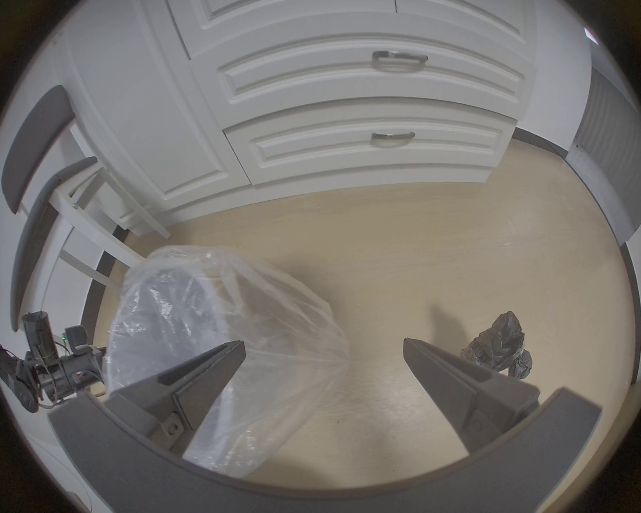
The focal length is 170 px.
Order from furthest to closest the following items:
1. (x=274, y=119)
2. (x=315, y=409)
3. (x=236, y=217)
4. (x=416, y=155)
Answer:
(x=236, y=217) > (x=416, y=155) > (x=274, y=119) > (x=315, y=409)

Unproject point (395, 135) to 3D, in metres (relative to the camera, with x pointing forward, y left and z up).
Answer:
(0.346, -0.180, 0.293)

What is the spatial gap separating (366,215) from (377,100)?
0.28 m

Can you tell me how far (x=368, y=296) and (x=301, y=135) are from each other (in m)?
0.40

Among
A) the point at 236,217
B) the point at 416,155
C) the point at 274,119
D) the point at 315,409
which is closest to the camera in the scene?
the point at 315,409

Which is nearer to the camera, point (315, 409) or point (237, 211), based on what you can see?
point (315, 409)

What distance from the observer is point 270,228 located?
488mm

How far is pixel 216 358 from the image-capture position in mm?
63

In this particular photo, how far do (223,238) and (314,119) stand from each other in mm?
426

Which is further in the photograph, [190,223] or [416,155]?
[190,223]

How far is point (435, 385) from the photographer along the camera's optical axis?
5.8 cm

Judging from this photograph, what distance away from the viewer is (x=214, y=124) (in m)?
0.30

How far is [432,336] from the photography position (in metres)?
0.28

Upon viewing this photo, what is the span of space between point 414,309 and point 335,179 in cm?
40.2

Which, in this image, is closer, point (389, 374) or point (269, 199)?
point (389, 374)

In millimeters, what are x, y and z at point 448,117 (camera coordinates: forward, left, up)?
(281, -304, 333)

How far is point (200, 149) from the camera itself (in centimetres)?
35.1

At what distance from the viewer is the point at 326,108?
0.30 meters

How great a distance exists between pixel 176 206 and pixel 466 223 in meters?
0.97

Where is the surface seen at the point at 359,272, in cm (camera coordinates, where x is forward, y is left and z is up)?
(37.9, -8.7, -3.3)

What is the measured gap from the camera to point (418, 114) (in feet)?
0.96

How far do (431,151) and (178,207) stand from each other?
2.825 ft

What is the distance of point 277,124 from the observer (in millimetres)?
328
